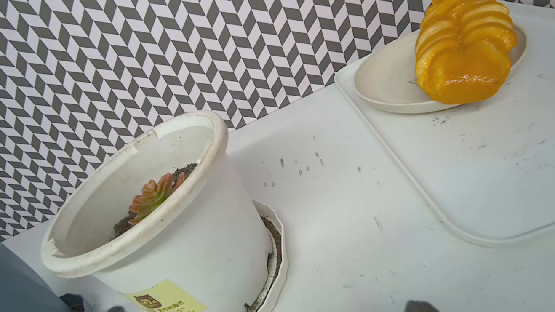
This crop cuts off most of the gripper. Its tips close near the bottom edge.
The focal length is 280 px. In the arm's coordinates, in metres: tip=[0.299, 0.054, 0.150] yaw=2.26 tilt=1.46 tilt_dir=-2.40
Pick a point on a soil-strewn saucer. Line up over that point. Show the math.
Soil-strewn saucer: at (278, 246)
Where the gripper would land: below the image
Gap right in the image ≈ -0.035 m
Gap up in the image ≈ 0.143 m
Image right, in the arm's axes = (cos(yaw), sin(yaw)) = (cos(2.26), sin(2.26)) = (-0.636, 0.772)
Image up, in the arm's axes = (-sin(yaw), cos(yaw)) = (-0.772, -0.636)
Move = gap right × image right + gap up × image up = -0.035 × (-0.636, 0.772) + 0.143 × (-0.772, -0.636) = (-0.088, -0.118) m
Goal = tip + move = (0.299, 0.054) + (-0.088, -0.118) = (0.211, -0.064) m
Distance to move = √((-0.088)² + (-0.118)²) = 0.147 m
Lined up before the move (within 0.02 m)? 0.147 ≥ 0.02, so no
